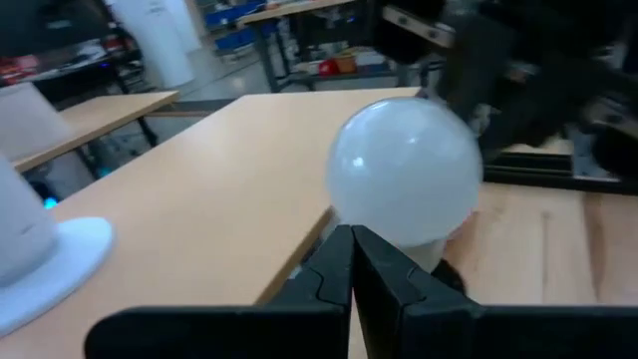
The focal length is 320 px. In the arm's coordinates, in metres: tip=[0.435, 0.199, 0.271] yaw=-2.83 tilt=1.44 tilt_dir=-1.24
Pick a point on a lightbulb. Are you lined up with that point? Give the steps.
Lightbulb: pixel (404, 179)
Spot straight below the gripper: below the picture
Offset right in the picture ~ 0.024 m
Offset up in the picture ~ 0.028 m
Picture right, in the arm's axes = (cos(yaw), sin(yaw)) = (cos(-2.83), sin(-2.83)) = (-0.952, -0.307)
Picture up, in the arm's axes = (-sin(yaw), cos(yaw)) = (0.307, -0.952)
Move = offset right * picture right + offset up * picture up = 0.024 * (-0.952, -0.307) + 0.028 * (0.307, -0.952) = (-0.014, -0.034) m
New position = tip + move = (0.435, 0.199) + (-0.014, -0.034) = (0.421, 0.165) m
Distance to move = sqrt((-0.014)**2 + (-0.034)**2) = 0.037 m
Lined up (within 0.02 m)? 0.037 >= 0.02, so no
